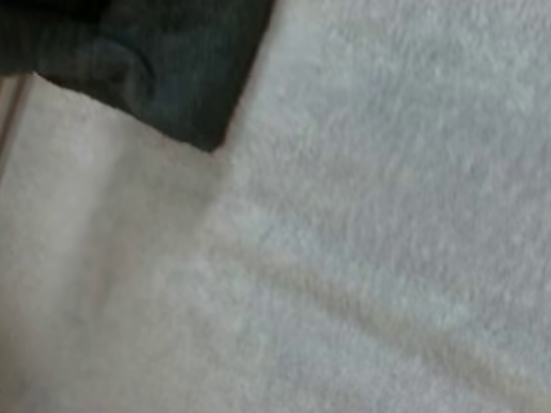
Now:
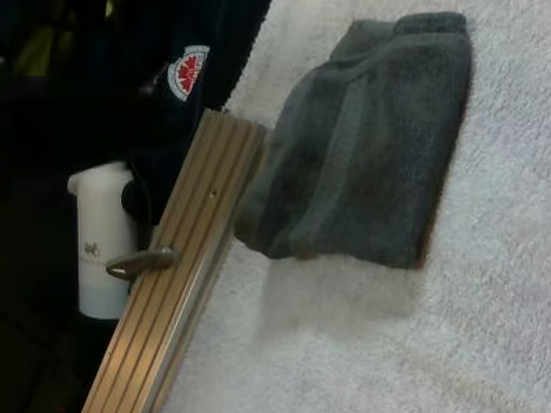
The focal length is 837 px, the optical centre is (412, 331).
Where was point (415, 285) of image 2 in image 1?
[221, 165]
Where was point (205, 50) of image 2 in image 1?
out of view
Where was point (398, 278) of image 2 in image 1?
[203, 159]
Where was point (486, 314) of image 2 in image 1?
[298, 194]
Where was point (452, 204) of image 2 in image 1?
[256, 75]
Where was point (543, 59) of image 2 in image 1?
out of view
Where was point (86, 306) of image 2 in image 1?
out of view
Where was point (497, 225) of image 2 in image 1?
[305, 96]
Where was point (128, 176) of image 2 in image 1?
out of view
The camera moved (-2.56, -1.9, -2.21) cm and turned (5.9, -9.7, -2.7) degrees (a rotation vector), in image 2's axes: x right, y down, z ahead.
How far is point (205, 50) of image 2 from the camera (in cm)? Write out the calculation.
In image 1: out of view, so can't triangulate
Estimated depth ≈ 80.6 cm
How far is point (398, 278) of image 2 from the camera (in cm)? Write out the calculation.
In image 1: (203, 159)
Lens distortion: small
With the camera's turn undone = (203, 159) rotated by (-5.9, 9.7, 2.7) degrees = (357, 245)
Disparity in x = 357 − 398 = -41 px
Pixels from centre = 357 − 412 = -55 px
Depth = (focal length × move right − pixels from centre × move ahead) / disparity = (837 × (-2.56) − (-55) × (-2.21)) / (-41) = (-2142.72 − 121.55) / (-41) = -2264.27 / (-41) = 55.2 cm
